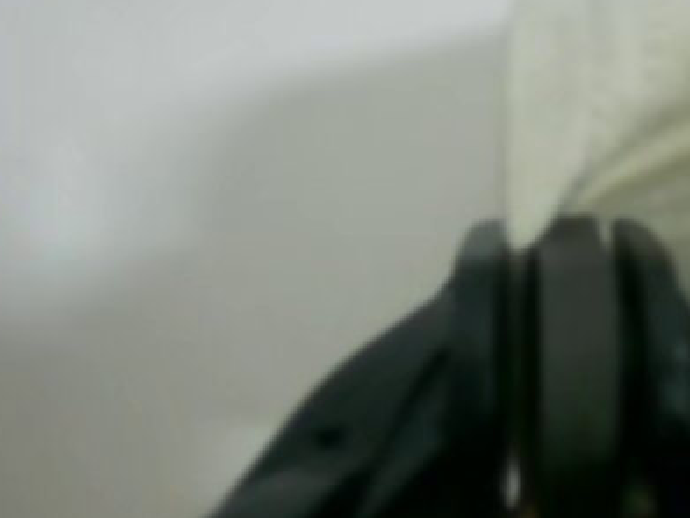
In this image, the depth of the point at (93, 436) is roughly 11.0 in.
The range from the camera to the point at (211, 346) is 10.1 in.
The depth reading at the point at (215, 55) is 9.9 in.
